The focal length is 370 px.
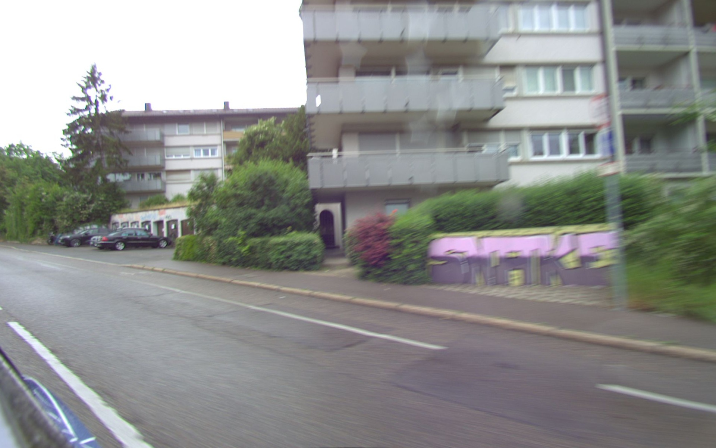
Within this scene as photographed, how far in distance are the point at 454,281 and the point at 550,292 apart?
2.16 meters

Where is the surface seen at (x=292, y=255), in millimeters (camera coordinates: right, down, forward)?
(-1946, 1025, 12109)

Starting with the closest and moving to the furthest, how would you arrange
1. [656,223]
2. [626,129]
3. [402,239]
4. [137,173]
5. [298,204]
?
1. [656,223]
2. [402,239]
3. [298,204]
4. [626,129]
5. [137,173]

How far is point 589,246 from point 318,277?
669 cm

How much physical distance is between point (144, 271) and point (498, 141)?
15.6m

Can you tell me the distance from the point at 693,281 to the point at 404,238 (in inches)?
215

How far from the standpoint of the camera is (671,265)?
6429 mm

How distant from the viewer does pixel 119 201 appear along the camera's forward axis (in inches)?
1533

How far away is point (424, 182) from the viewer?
47.0 ft

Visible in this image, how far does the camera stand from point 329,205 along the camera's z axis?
63.4 feet

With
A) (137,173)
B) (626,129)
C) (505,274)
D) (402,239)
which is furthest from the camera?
(137,173)

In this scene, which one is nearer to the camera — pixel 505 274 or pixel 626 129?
pixel 505 274

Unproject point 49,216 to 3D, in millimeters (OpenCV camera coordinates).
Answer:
(-31311, -642, 38473)

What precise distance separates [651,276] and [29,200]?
50.8m

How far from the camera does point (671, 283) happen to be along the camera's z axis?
5962 mm

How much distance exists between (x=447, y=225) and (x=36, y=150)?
8043cm

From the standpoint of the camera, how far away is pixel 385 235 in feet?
31.4

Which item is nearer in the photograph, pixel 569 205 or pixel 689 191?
pixel 689 191

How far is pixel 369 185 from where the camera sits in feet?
46.5

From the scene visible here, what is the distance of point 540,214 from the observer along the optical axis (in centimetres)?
870

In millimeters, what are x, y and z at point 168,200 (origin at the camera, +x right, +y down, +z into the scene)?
(-21895, -2590, 44253)

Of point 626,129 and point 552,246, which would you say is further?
point 626,129

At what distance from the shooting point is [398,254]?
30.4 ft
